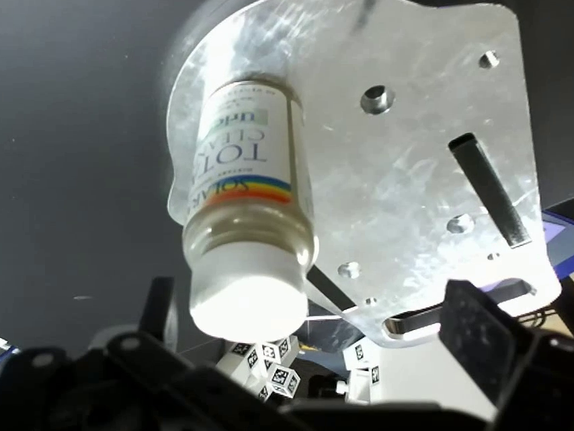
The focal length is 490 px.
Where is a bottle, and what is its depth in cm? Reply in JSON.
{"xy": [251, 245], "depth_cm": 16.1}
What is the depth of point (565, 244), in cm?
62.4
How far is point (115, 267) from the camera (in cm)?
36.2
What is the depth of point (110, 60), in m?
0.24
